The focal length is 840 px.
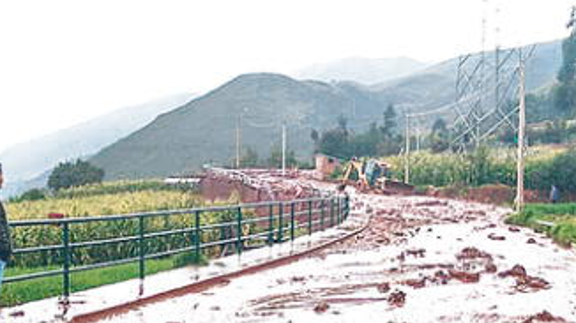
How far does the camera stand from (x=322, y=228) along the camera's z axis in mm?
25144

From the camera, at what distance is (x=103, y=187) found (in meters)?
55.3

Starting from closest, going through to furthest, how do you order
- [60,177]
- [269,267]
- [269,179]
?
[269,267] < [269,179] < [60,177]

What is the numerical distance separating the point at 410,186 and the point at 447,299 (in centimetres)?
3681

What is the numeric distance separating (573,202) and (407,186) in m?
9.77

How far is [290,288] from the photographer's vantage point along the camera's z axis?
13.4m

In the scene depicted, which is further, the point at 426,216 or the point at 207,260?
the point at 426,216

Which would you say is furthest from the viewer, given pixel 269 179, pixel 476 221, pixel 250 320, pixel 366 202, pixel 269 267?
pixel 269 179

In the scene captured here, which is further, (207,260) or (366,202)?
(366,202)

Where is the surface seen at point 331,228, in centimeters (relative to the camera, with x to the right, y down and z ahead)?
(132, 205, 2550)

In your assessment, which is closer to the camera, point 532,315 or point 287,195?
point 532,315

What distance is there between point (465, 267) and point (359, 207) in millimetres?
19543

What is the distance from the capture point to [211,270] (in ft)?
49.8

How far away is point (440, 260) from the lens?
57.9 feet

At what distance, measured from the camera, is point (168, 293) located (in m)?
12.6

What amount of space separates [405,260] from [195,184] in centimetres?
3704

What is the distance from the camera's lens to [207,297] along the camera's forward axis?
41.3ft

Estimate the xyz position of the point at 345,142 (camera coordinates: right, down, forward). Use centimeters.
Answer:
(549, -184, 7997)

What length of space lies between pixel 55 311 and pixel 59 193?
45.8 metres

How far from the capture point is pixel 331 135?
80.0 m

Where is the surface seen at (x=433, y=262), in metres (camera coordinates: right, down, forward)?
(3.05, 2.10, 17.33)

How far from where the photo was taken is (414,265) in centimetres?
1675

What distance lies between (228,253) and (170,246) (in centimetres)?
307
